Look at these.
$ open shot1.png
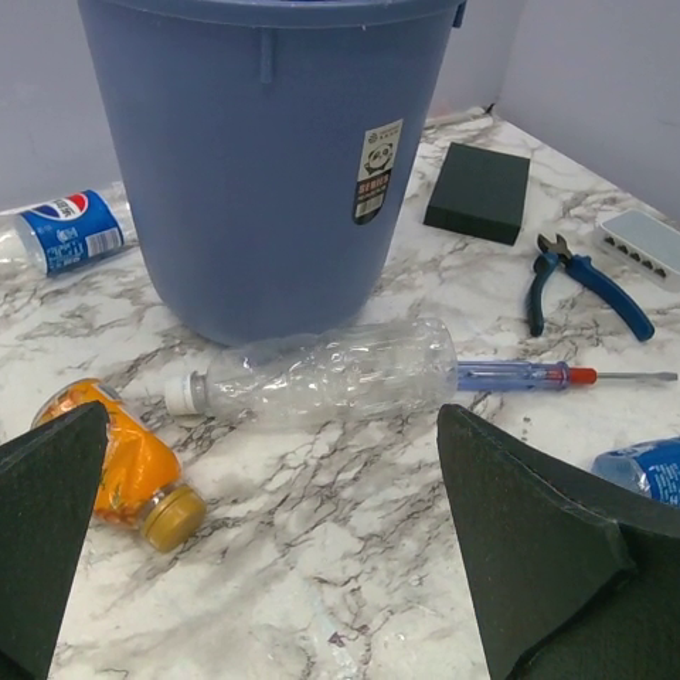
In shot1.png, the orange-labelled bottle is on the left.
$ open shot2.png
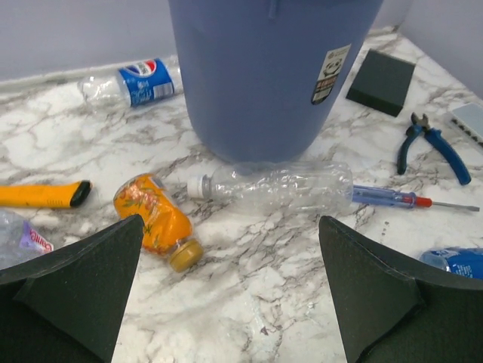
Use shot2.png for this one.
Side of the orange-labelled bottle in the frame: left.
